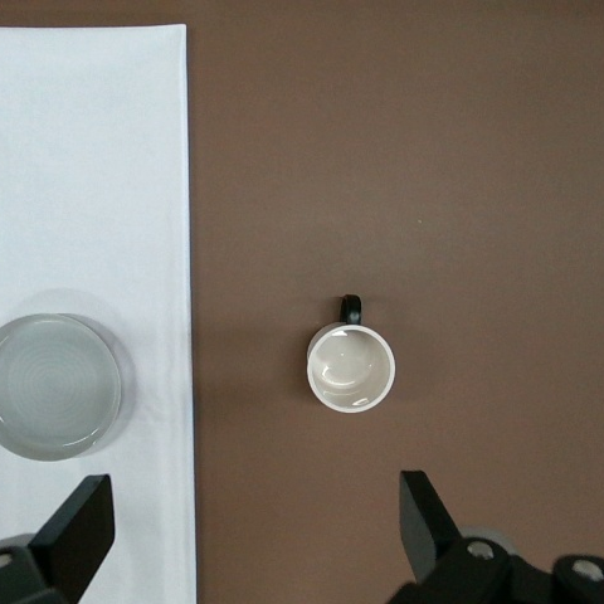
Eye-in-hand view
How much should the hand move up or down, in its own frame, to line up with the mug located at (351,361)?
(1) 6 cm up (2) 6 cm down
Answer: (2) 6 cm down
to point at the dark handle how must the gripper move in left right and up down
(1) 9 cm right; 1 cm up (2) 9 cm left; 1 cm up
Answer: (1) 9 cm right; 1 cm up
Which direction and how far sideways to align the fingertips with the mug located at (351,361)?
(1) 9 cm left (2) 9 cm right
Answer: (2) 9 cm right
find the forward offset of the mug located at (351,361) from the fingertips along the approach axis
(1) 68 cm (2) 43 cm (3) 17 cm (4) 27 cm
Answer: (2) 43 cm
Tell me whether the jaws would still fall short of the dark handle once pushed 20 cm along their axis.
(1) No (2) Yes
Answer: (2) Yes
